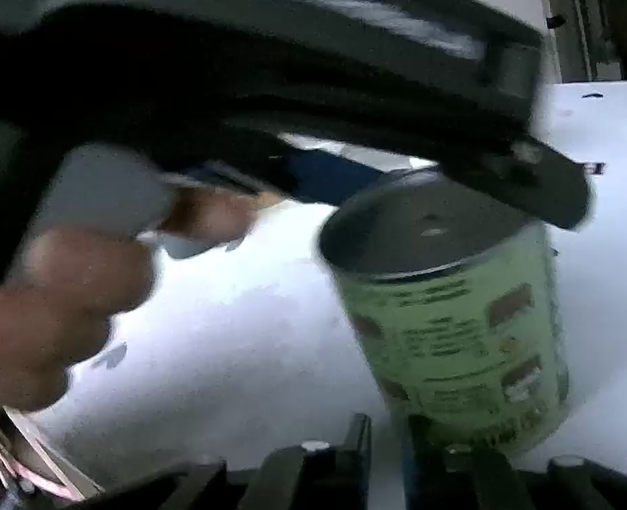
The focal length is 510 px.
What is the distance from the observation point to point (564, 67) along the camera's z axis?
2611mm

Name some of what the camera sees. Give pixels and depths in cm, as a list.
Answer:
- green cup [457,330]: 12.7 cm

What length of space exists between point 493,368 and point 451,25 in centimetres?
9.5

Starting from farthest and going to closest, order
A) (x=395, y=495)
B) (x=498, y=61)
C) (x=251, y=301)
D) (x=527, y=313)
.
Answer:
(x=251, y=301)
(x=395, y=495)
(x=527, y=313)
(x=498, y=61)

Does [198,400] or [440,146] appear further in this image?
[198,400]

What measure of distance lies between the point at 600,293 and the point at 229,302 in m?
0.221

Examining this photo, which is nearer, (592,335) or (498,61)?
(498,61)

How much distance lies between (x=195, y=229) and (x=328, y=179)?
0.061m

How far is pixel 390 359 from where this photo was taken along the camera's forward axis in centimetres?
14.1

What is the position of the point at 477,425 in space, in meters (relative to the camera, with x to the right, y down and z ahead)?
(0.049, 0.051, 0.141)

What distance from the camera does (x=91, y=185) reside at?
102 millimetres

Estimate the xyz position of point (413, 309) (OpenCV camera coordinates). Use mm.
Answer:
(26, 14, 127)

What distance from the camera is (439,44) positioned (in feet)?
0.241

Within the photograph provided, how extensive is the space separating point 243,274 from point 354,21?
0.969 feet

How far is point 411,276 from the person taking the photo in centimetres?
12.3

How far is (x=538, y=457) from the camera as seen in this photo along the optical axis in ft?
0.481

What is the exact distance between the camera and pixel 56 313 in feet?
0.331

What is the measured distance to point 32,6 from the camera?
2.87 inches
